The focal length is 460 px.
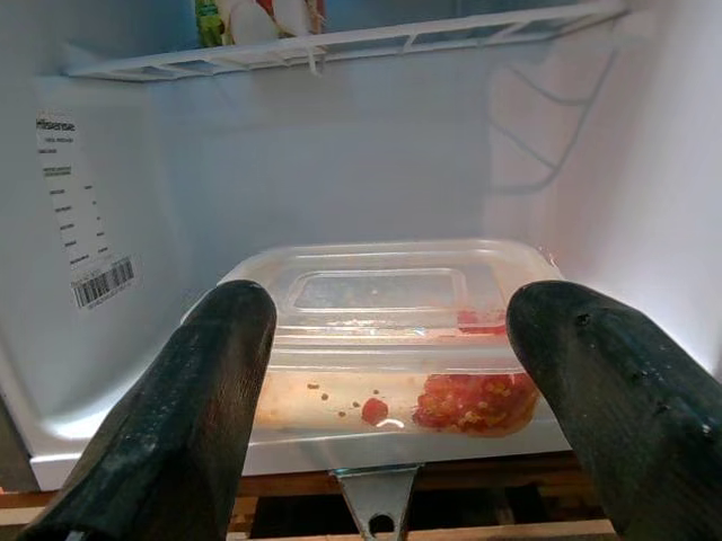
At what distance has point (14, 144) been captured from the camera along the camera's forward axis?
0.766 ft

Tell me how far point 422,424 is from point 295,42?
21.2 centimetres

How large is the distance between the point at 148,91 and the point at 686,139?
13.64 inches

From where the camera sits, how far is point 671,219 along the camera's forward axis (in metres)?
0.231

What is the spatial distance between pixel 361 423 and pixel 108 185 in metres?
0.235

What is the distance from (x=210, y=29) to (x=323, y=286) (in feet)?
0.521

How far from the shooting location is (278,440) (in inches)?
8.60

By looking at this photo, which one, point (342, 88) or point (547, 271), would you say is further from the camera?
point (342, 88)

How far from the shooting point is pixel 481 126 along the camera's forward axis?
13.81 inches

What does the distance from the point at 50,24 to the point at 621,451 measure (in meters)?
0.341

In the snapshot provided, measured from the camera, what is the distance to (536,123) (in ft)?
1.120

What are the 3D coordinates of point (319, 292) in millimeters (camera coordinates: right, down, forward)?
(-24, 15, 258)

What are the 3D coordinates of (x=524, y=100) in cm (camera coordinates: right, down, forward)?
(12.1, -12.4, 33.6)

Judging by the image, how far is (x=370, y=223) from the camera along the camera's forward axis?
379 mm

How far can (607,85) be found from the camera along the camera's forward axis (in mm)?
276

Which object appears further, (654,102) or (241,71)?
(241,71)

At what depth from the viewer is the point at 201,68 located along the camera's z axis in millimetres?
293

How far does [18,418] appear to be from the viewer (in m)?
0.229

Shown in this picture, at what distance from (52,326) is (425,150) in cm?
27.8

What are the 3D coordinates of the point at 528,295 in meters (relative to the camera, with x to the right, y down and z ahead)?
(0.034, 0.006, 0.093)

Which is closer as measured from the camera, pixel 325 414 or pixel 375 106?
pixel 325 414

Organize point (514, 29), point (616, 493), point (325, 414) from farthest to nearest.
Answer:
point (514, 29)
point (325, 414)
point (616, 493)

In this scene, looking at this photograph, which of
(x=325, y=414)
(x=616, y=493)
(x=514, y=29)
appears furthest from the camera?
(x=514, y=29)
